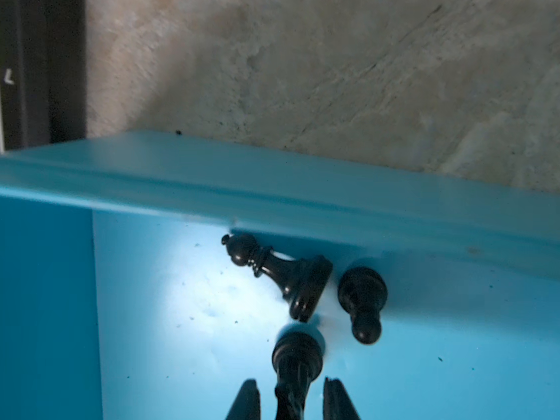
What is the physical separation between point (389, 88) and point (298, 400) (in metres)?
0.090

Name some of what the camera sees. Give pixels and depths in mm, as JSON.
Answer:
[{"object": "fallen bishop", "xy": [275, 269], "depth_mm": 103}, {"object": "pawn", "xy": [363, 299], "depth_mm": 100}, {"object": "blue tray", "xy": [5, 326], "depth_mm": 89}]

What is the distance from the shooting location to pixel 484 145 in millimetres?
96

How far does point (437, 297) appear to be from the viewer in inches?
4.24

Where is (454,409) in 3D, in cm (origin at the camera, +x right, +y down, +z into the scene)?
(6.2, 6.6, 11.8)

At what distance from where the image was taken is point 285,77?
10.0 centimetres

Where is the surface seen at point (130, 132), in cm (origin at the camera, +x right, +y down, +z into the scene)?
(-4.7, -2.3, 10.8)

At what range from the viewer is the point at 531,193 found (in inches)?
3.61

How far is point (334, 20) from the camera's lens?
0.306 ft

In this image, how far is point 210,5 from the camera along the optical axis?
0.097 m

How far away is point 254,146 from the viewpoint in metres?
0.106

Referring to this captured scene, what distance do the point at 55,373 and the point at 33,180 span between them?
0.275 ft

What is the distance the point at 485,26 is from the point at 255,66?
0.063 meters

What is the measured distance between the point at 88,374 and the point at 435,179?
0.137 meters

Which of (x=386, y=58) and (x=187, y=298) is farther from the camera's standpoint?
(x=187, y=298)

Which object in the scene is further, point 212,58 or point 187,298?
point 187,298

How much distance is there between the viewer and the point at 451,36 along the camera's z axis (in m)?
0.090
